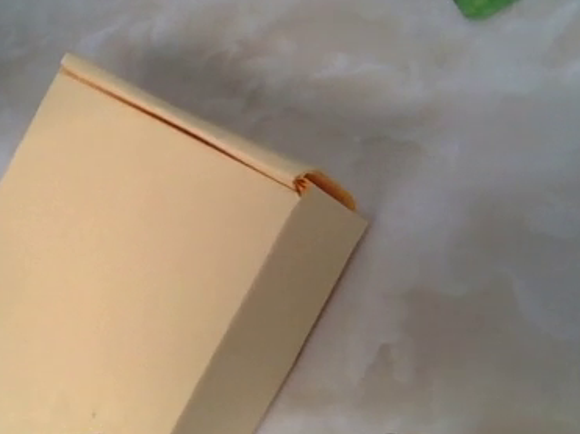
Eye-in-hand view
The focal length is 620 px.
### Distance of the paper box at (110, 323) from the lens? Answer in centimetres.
about 16.6 centimetres

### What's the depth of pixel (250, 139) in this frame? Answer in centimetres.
about 21.3 centimetres

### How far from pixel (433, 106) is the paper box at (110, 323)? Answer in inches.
about 4.5 inches

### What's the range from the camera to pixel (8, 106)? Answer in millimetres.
about 264 millimetres

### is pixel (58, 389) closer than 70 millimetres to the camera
no

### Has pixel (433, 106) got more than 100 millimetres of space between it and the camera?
yes

